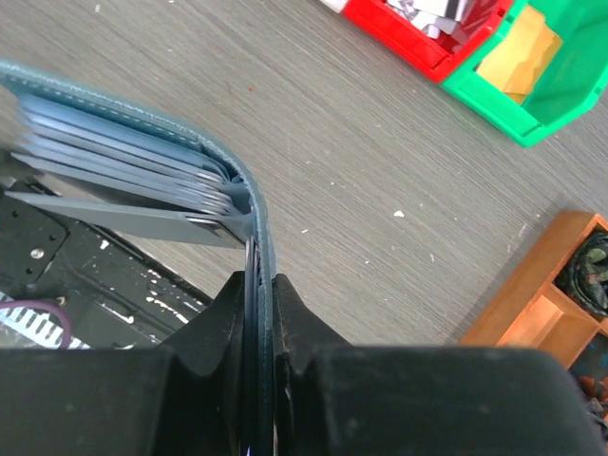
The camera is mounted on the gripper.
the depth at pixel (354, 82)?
0.431m

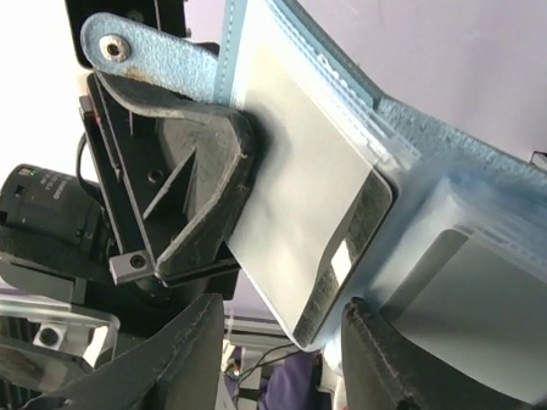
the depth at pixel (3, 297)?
0.703m

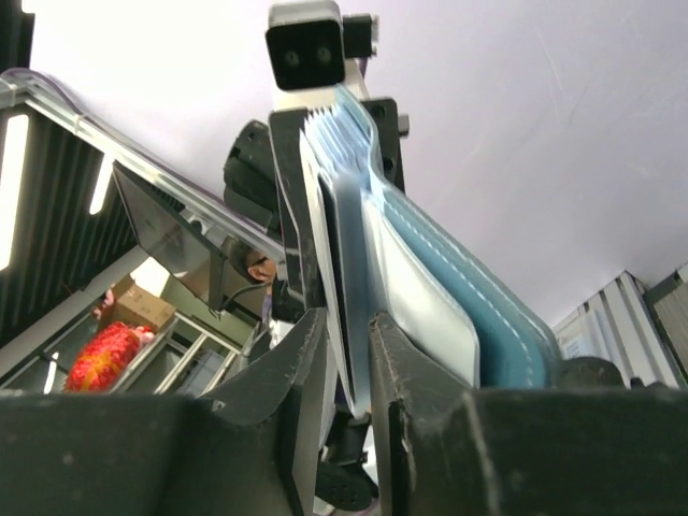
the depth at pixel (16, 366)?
3.548m

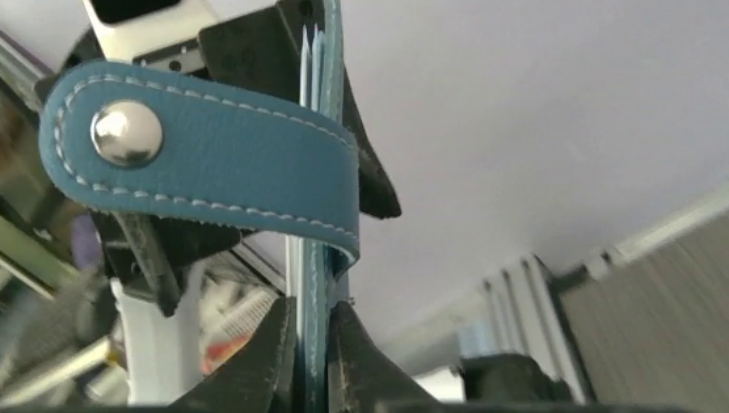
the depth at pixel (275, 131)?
0.096m

